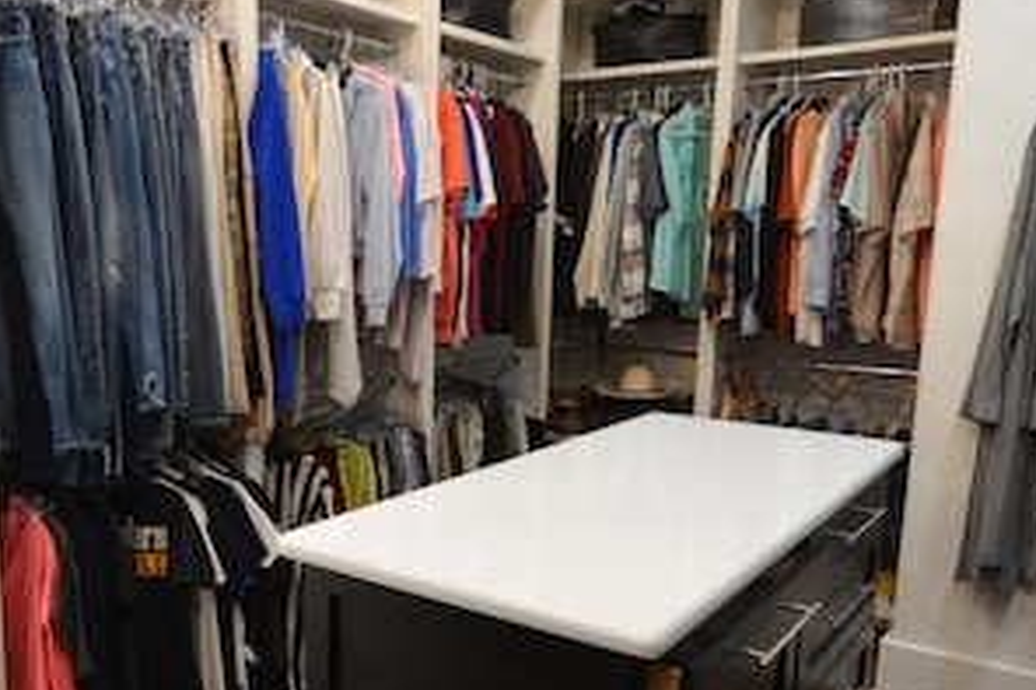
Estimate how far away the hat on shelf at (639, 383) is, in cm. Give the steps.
Endpoints: (596, 384), (685, 387)
Physical size ~ 34.8 cm
Size in the image = sqrt((685 - 596)**2 + (387 - 384)**2) = 89 px
Focal length ~ 950 px
Distance from the camera = focal length * physical size / size in the image = 950 * 34.8 / 89 = 371.5 cm
